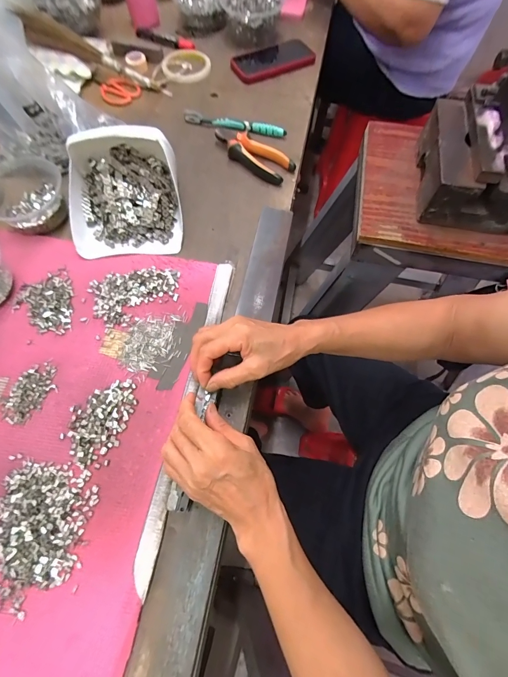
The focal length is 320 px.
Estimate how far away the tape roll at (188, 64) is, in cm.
64.2
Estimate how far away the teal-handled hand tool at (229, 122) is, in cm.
57.6
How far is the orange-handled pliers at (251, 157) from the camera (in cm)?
54.2
